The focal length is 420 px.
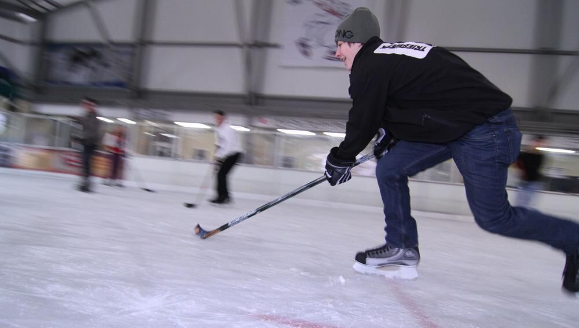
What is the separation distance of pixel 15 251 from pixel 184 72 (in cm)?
1046

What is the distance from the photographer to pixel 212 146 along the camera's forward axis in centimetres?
931

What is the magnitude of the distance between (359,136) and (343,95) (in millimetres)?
8887

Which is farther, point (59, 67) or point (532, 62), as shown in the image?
point (59, 67)

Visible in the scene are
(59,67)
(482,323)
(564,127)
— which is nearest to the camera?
(482,323)

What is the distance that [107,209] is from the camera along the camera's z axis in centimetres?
363

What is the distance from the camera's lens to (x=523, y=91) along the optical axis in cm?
944

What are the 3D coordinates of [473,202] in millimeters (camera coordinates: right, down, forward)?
(678, 140, 1536)

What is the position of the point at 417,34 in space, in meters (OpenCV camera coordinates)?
(2.98, -3.02, 9.77)

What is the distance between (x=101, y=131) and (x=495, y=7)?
8755 millimetres

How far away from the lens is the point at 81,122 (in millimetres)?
5457

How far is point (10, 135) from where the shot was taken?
870 centimetres

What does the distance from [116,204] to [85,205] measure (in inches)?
16.4

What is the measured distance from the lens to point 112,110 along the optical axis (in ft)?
39.1

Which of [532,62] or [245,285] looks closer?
[245,285]

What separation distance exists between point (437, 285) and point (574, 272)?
1.66ft

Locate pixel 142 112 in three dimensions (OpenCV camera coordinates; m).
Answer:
(-4.04, -1.42, 11.50)

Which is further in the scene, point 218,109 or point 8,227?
point 218,109

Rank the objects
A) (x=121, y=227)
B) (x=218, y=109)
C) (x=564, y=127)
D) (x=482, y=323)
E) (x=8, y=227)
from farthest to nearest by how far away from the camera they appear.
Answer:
1. (x=218, y=109)
2. (x=564, y=127)
3. (x=121, y=227)
4. (x=8, y=227)
5. (x=482, y=323)

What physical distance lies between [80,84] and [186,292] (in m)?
12.9

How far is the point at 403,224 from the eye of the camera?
6.20 ft

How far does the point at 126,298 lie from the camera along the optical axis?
1.25m

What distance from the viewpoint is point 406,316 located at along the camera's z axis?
1.29 m
